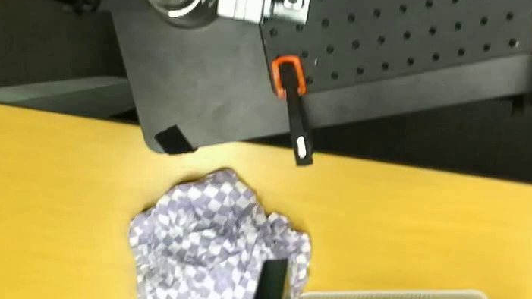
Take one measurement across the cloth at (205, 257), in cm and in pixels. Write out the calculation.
Physical span ~ 20.8 cm
Edge pixels: (137, 281), (292, 227)
Span in pixels = sqrt((292 - 137)**2 + (281 - 227)**2) = 164 px
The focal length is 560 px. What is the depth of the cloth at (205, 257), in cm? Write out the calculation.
Distance from the camera = focal length * physical span / span in pixels = 560 * 20.8 / 164 = 71.0 cm
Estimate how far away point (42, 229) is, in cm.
76.8
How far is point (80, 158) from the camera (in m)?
0.742
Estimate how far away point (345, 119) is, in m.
0.567
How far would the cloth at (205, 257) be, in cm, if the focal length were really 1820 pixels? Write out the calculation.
Distance from the camera = focal length * physical span / span in pixels = 1820 * 20.8 / 164 = 230.8 cm
